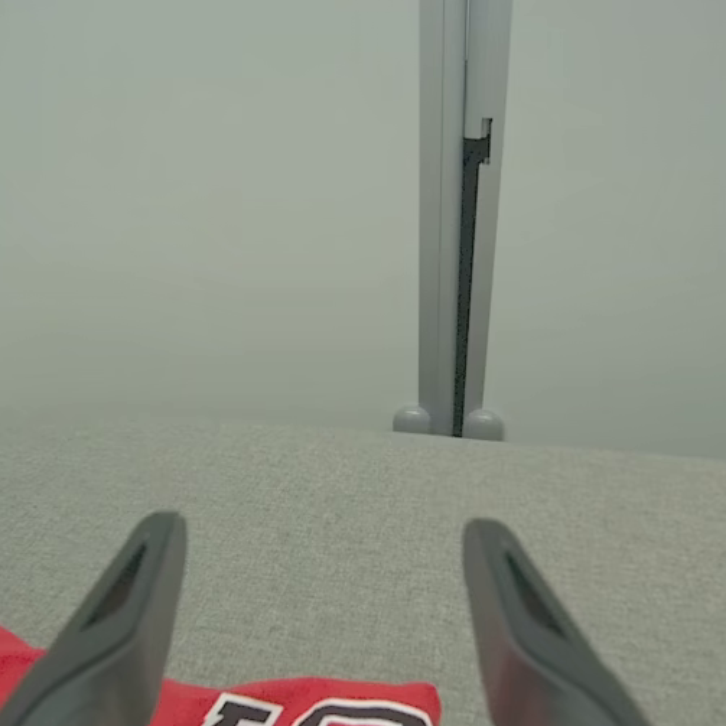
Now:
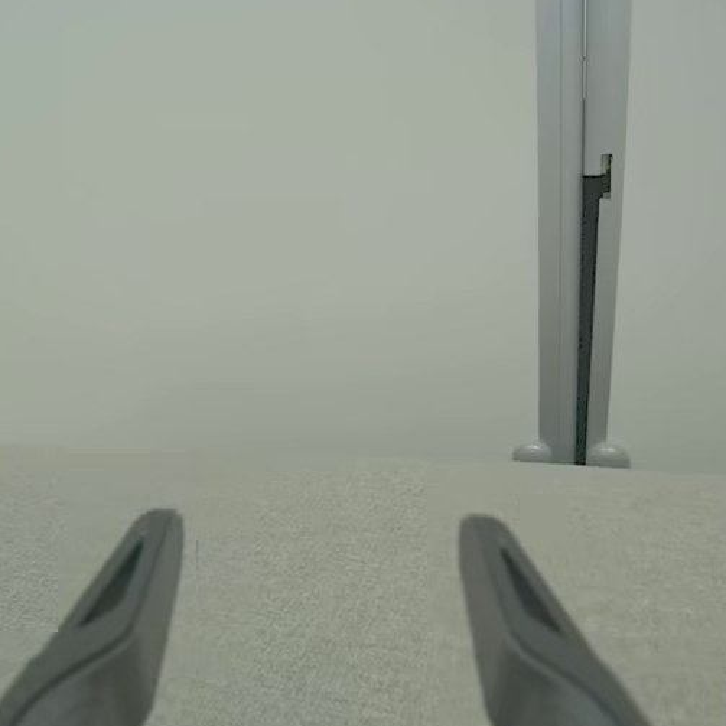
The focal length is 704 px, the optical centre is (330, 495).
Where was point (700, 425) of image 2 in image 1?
[571, 396]
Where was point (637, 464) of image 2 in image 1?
[516, 431]
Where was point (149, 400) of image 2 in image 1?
[19, 352]
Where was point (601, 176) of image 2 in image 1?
[481, 140]
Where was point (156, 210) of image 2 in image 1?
[21, 146]
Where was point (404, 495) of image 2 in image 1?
[261, 466]
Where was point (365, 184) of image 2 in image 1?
[244, 132]
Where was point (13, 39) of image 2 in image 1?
out of view
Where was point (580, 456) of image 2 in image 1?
[458, 423]
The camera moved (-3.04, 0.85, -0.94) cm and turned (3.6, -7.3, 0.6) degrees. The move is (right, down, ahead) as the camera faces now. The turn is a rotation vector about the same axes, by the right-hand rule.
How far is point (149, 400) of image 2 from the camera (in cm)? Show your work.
Match in image 1: (19, 352)
Lens distortion: small
With the camera's turn undone = (19, 352) rotated by (-3.6, 7.3, -0.6) degrees = (122, 406)
Disparity in x = 122 - 149 = -27 px
Pixels from centre = 122 - 330 = -208 px
Depth = (focal length * move right - pixels from centre * move ahead) / disparity = (704 * (-3.04) - (-208) * (-0.94)) / (-27) = (-2140.16 - 195.52) / (-27) = -2335.68 / (-27) = 86.5 cm
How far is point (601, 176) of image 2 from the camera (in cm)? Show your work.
Match in image 1: (481, 140)
Lens distortion: small
With the camera's turn undone = (481, 140) rotated by (-3.6, 7.3, -0.6) degrees = (568, 180)
Disparity in x = 568 - 601 = -33 px
Pixels from centre = 568 - 330 = 238 px
Depth = (focal length * move right - pixels from centre * move ahead) / disparity = (704 * (-3.04) - 238 * (-0.94)) / (-33) = (-2140.16 - (-223.72)) / (-33) = -1916.44 / (-33) = 58.1 cm
